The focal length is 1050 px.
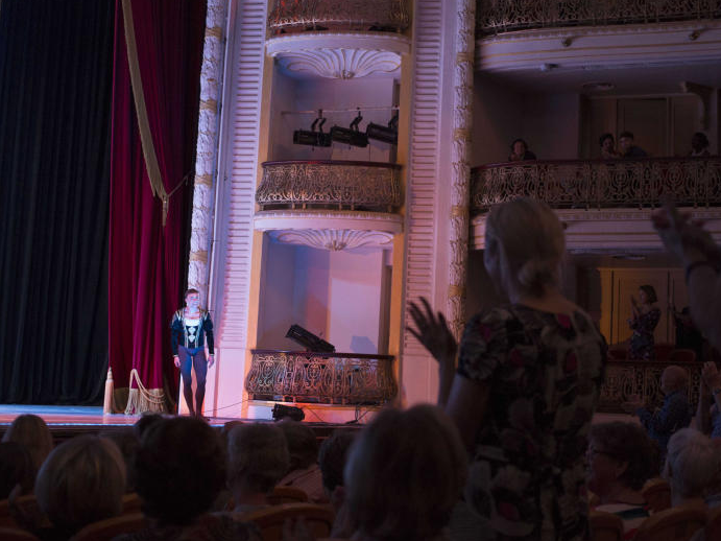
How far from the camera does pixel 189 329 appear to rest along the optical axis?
488 inches

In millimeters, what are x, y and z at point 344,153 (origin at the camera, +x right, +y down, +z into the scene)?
(-233, -1761, 15676)

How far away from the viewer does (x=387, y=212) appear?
13.9 m

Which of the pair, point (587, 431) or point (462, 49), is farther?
point (462, 49)

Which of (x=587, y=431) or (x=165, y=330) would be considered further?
(x=165, y=330)

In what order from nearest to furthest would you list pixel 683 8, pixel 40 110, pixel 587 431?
pixel 587 431 → pixel 683 8 → pixel 40 110

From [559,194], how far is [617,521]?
424 inches

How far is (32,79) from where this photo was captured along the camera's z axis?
15.7 metres

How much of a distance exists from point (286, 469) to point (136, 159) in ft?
39.0

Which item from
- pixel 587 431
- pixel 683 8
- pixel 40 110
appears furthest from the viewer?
pixel 40 110

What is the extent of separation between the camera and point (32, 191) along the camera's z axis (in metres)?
15.6

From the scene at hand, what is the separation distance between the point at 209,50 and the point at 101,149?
2.66 metres

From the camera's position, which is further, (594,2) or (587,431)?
(594,2)

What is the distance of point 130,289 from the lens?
47.3ft

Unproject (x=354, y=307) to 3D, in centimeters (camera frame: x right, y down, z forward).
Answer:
(-9, 56, 1572)

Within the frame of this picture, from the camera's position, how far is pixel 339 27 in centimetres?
1414

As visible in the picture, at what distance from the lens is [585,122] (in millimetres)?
15738

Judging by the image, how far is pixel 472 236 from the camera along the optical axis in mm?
13973

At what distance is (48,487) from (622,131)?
14.2 metres

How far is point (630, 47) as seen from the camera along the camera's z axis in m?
13.5

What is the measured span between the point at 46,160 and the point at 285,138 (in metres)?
3.63

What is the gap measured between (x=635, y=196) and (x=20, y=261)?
354 inches

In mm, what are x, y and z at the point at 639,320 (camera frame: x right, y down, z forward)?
(3162, 563, 11744)
